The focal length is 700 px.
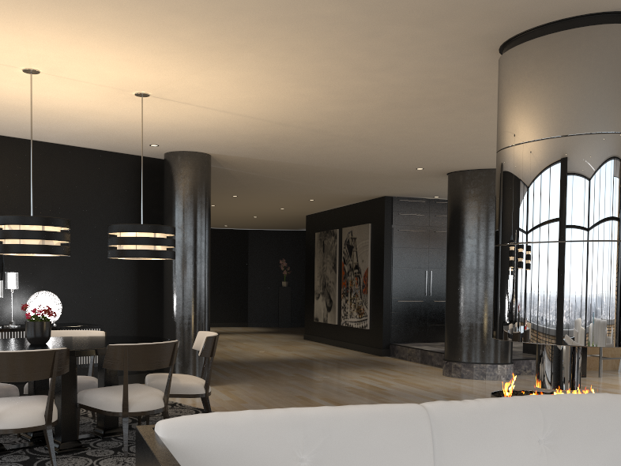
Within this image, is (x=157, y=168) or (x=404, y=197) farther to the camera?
(x=404, y=197)

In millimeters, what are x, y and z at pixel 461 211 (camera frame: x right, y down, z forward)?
(1984, -274, 9326)

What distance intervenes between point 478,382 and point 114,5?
6580 millimetres

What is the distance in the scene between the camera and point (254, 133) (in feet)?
23.6

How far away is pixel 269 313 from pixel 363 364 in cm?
914

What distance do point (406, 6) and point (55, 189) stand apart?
197 inches

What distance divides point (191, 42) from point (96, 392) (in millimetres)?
2485

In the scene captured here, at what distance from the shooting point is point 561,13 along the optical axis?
13.3 feet

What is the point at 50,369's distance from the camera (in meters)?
4.27

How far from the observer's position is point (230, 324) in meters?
19.2

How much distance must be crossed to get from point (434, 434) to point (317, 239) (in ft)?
40.3

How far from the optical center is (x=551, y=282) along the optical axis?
13.3ft

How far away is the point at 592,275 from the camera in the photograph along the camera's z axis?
12.9 ft

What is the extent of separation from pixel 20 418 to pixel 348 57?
3146 millimetres

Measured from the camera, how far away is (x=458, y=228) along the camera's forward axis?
30.6ft

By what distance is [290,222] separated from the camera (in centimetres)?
1726

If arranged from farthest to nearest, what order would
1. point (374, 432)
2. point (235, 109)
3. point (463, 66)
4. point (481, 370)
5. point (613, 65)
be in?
point (481, 370) → point (235, 109) → point (463, 66) → point (613, 65) → point (374, 432)

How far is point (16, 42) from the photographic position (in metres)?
4.51

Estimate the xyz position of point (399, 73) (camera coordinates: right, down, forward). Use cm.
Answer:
(63, -113, 517)

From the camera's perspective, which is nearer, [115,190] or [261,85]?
[261,85]

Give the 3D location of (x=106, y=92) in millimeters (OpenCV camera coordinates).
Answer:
(-1632, -1112, 5678)

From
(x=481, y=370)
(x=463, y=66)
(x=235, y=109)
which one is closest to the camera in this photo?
(x=463, y=66)

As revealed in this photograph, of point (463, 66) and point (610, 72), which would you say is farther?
point (463, 66)
